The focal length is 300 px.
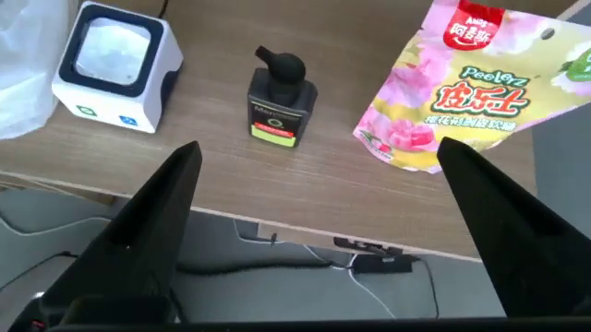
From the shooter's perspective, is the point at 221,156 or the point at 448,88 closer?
the point at 448,88

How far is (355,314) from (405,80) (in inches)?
38.45

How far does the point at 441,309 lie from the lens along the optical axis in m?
1.087

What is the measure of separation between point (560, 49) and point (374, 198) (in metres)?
0.223

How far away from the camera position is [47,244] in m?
0.957

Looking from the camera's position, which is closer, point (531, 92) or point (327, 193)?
point (531, 92)

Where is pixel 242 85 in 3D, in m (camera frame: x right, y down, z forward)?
(-0.068, -0.106, 0.391)

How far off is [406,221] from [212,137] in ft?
0.854

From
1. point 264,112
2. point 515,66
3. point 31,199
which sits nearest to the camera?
point 515,66

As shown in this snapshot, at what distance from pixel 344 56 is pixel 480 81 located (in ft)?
0.694

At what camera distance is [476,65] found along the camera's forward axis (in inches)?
9.15

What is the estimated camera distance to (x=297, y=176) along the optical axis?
0.369m

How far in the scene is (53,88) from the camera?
0.995 feet

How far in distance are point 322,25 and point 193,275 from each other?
0.885 m

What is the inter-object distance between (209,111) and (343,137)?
174mm

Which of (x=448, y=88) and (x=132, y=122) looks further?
(x=132, y=122)

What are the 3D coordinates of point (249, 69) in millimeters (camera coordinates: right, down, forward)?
(-60, -129, 398)

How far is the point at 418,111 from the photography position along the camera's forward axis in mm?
285

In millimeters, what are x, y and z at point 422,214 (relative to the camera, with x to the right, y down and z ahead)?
(160, 60, 377)

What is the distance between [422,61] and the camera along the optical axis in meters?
0.240

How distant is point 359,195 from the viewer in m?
0.373

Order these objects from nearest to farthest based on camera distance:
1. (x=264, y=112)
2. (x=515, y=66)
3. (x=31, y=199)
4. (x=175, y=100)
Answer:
(x=515, y=66)
(x=264, y=112)
(x=175, y=100)
(x=31, y=199)

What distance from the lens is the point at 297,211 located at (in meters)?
0.358
